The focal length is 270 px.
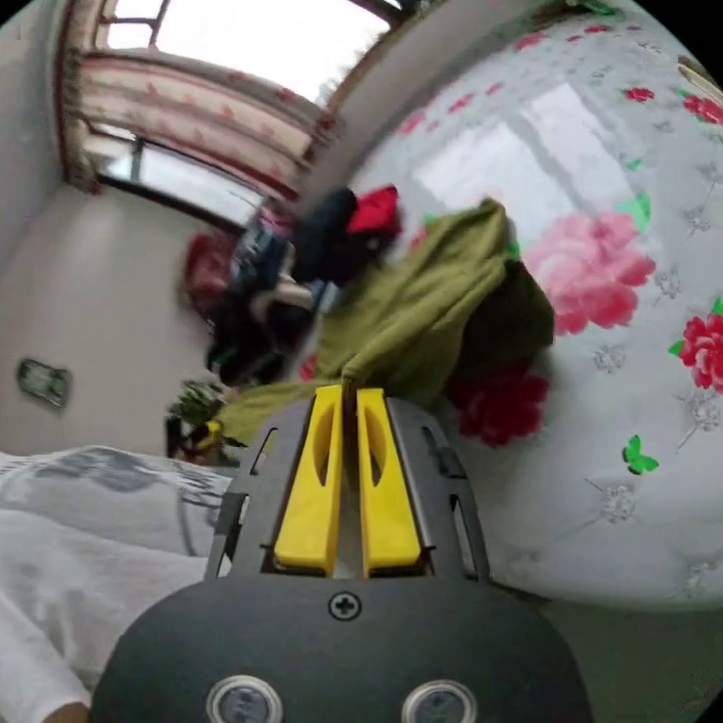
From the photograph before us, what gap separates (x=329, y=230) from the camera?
0.774m

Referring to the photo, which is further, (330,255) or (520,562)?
(330,255)

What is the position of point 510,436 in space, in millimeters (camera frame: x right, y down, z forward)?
(187, 88, 306)

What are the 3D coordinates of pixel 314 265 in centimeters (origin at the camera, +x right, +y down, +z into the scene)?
(-14.8, -31.4, 85.9)

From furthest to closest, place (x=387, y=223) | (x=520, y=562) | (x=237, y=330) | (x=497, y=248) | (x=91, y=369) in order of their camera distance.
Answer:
(x=91, y=369) > (x=237, y=330) > (x=387, y=223) > (x=497, y=248) > (x=520, y=562)

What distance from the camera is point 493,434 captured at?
0.326 m

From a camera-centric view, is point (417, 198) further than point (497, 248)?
Yes

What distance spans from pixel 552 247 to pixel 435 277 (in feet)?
0.708

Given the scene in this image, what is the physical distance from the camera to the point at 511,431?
30.8 cm

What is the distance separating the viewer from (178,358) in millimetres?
1997

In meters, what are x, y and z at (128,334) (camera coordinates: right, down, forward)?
(-1.912, -0.283, 1.751)

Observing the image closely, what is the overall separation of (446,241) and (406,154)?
0.878 metres

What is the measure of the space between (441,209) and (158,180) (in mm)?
2671

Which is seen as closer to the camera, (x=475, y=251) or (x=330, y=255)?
(x=475, y=251)

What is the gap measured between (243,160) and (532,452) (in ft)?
8.360

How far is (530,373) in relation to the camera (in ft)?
1.042

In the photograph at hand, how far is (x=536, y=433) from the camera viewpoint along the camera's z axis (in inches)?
11.06

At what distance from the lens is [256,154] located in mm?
1717

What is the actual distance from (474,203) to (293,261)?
0.633m

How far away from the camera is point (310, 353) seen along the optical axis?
3.272ft

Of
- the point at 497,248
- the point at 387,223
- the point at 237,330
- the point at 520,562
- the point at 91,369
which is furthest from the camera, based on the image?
the point at 91,369

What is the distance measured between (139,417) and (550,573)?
2533 millimetres

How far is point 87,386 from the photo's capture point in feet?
4.804
